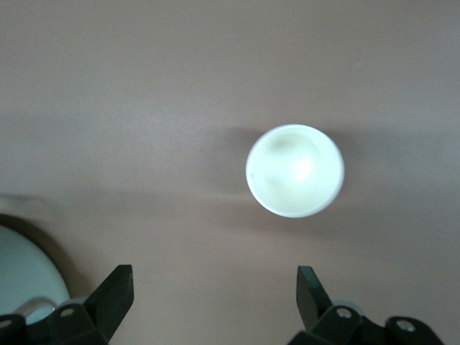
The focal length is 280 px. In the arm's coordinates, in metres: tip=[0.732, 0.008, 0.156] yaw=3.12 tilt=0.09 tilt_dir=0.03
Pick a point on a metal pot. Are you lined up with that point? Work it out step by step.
Metal pot: at (28, 272)
Spot straight below the gripper: (235, 216)
Error right in the image ≈ -0.224 m
Error up in the image ≈ -0.052 m
Image right, in the arm's axes = (cos(yaw), sin(yaw)) = (cos(3.12), sin(3.12)) = (-1.000, 0.022)
Image up, in the arm's axes = (-sin(yaw), cos(yaw)) = (-0.022, -1.000)
Move = error right · image right + error up · image up = -0.224 · (-1.000, 0.022) + (-0.052) · (-0.022, -1.000) = (0.225, 0.047) m
Goal = tip + move = (0.732, 0.008) + (0.225, 0.047) = (0.957, 0.055) m
Length of the move = √(0.225² + 0.047²) = 0.230 m
Lined up (within 0.02 m)? 0.230 ≥ 0.02, so no
